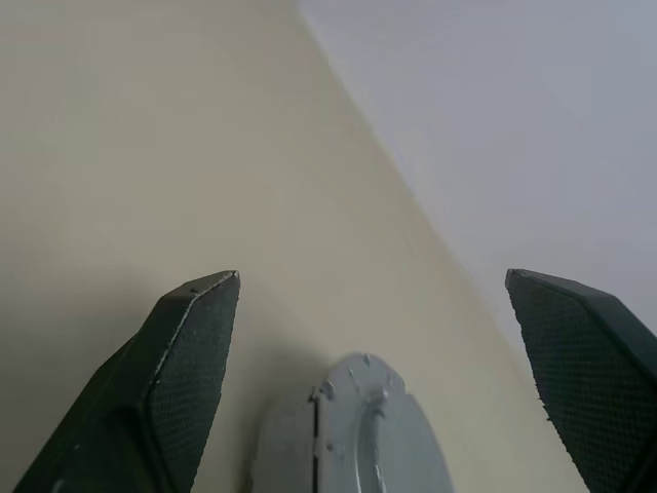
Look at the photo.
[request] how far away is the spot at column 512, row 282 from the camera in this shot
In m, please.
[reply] 0.100 metres.
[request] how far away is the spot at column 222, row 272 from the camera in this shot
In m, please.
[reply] 0.098 metres.
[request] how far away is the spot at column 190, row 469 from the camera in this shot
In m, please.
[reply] 0.071 metres.
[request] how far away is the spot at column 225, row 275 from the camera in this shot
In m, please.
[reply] 0.095 metres.
